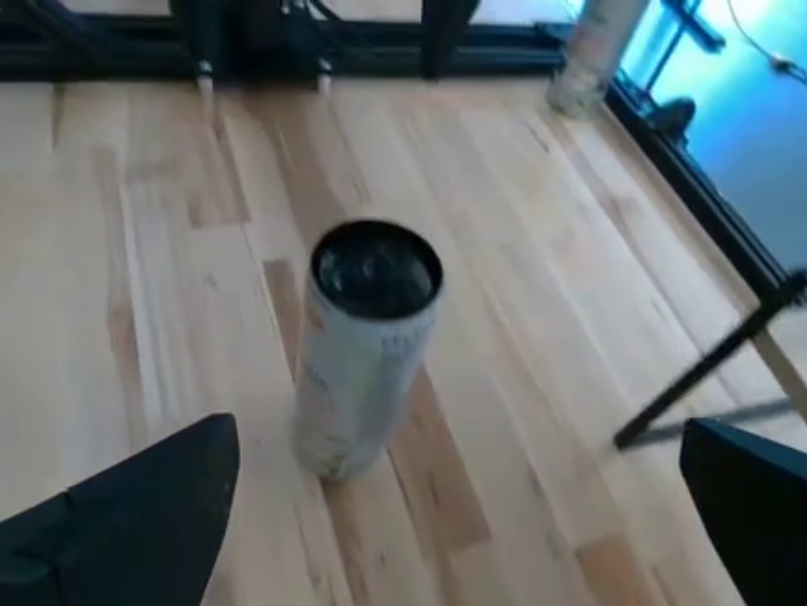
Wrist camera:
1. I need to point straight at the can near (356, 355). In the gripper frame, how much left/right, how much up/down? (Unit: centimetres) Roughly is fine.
left by 4, then down by 4
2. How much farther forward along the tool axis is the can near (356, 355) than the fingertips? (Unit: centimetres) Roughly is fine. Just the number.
13
